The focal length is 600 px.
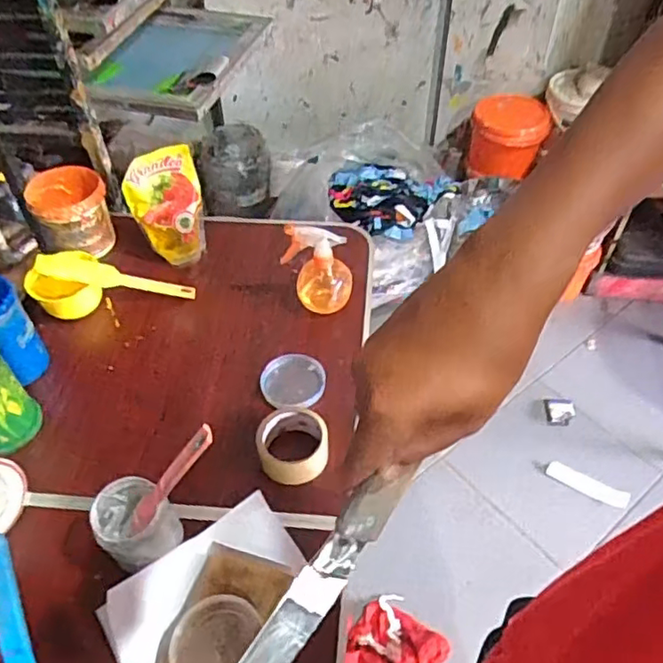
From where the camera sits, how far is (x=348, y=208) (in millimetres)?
1758

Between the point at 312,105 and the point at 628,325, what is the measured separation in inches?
49.75

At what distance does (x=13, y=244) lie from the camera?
1848 mm

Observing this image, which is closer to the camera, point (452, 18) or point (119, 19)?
point (119, 19)

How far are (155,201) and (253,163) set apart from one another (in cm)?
107.6

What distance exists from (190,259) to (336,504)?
52.0 centimetres

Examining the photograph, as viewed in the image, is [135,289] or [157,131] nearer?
[135,289]

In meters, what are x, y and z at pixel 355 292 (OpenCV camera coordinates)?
(0.039, -0.065, 1.006)

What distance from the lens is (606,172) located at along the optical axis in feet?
0.983

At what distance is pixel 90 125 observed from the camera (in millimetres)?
1250

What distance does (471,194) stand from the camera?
174.2 cm

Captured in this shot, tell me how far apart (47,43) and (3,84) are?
0.154m

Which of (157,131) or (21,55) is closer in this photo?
(21,55)

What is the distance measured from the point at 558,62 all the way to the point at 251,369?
4.735 feet

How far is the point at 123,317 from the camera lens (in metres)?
0.989

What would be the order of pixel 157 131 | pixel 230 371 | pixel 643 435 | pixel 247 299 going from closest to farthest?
pixel 230 371, pixel 247 299, pixel 643 435, pixel 157 131

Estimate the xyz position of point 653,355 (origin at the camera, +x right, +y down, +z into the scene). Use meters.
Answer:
(0.941, 0.071, 1.754)

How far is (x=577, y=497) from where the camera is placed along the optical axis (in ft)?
4.865

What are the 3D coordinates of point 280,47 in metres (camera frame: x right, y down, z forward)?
(-0.162, -0.901, 1.905)

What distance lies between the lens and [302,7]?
5.888ft

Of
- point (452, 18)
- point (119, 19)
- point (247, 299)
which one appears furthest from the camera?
point (452, 18)

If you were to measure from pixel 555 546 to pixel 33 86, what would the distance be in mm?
1511

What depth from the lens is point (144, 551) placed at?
67.5cm
